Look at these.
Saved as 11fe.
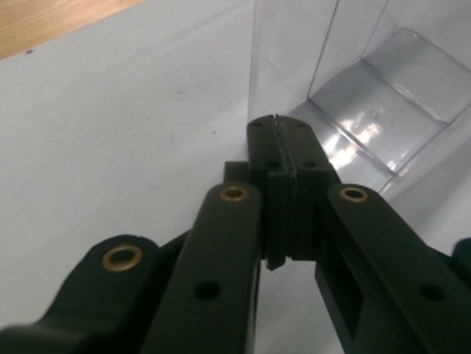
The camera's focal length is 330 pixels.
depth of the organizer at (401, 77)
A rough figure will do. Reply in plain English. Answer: Maybe 0.17 m.
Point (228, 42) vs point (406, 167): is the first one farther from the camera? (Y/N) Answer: Y
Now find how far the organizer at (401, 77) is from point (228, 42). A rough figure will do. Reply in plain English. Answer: Around 0.09 m, point to point.
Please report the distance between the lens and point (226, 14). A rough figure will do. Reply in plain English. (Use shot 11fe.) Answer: About 0.19 m from the camera.
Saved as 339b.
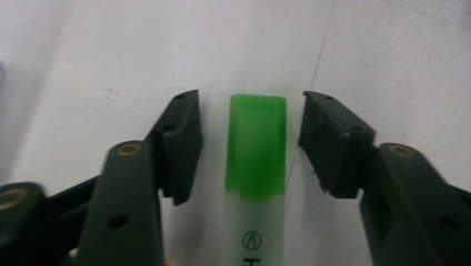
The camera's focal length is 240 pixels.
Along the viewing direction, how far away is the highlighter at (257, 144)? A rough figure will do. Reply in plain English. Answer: 0.09 m or so.
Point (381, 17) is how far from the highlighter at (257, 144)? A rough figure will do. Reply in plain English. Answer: Estimated: 0.09 m.
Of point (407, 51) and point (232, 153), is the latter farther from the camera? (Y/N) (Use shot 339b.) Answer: N
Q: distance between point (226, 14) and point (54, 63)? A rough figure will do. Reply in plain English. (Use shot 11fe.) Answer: 0.09 m
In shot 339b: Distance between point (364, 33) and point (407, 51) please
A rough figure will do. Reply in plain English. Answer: Roughly 0.02 m.
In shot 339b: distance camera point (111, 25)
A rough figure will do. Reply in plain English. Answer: I'd estimate 0.11 m.
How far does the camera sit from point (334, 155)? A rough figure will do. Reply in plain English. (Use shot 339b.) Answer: I'd estimate 0.07 m.
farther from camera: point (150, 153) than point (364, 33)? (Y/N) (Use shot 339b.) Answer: N
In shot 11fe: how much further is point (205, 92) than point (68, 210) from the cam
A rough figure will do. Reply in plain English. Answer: About 0.03 m further away.
